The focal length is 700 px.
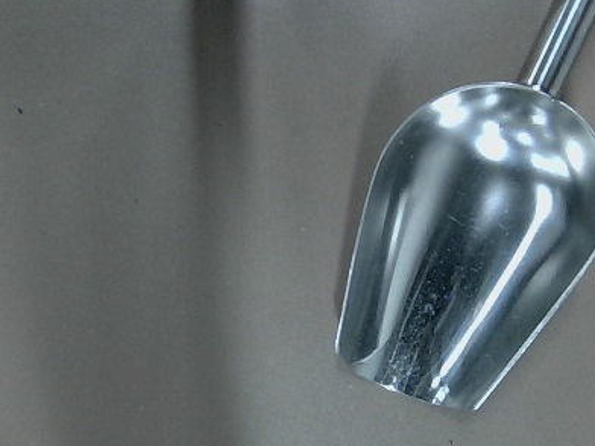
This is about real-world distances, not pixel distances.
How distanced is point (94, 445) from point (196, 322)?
77mm

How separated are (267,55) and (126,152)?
0.257 feet

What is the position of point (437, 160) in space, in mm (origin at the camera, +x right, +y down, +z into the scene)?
(60, -27, 296)

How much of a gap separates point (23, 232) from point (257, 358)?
0.403ft

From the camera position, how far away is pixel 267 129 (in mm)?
326

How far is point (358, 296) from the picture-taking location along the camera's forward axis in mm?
318

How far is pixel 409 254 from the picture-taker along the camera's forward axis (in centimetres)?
30.4

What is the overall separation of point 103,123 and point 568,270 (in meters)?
0.217

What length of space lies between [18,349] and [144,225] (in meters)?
0.084

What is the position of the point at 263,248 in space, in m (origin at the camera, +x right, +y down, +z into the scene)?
(-0.016, 0.012, 0.329)

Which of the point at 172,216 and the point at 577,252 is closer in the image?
the point at 577,252

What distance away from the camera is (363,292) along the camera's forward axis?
0.316 metres

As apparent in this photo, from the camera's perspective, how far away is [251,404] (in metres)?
0.333

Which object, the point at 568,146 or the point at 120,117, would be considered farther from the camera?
the point at 120,117

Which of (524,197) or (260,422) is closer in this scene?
(524,197)

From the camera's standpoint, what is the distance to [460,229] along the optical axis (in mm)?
296

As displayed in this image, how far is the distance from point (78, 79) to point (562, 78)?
21.5 cm

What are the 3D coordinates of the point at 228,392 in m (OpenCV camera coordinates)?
(-0.033, 0.081, 0.333)

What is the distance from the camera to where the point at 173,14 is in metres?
0.325

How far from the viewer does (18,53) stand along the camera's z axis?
1.081 ft

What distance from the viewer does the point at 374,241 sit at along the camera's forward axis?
0.311 m
